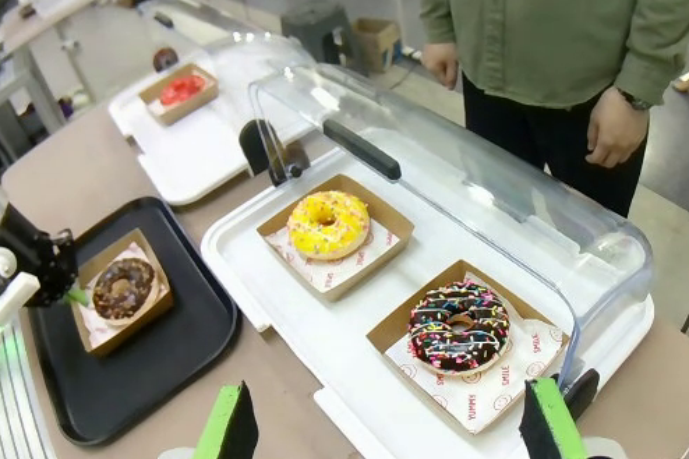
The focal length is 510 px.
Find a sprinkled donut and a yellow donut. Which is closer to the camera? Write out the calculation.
Sprinkled donut: at (452, 352), depth ≈ 43.9 cm
Yellow donut: at (328, 223), depth ≈ 58.1 cm
Depths: 43.9 < 58.1
Closer: sprinkled donut
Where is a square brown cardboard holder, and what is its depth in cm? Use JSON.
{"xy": [381, 209], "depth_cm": 59.0}
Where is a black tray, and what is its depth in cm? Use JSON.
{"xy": [102, 396], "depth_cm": 47.6}
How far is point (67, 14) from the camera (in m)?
1.59
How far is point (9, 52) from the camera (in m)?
1.43
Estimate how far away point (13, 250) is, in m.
0.41
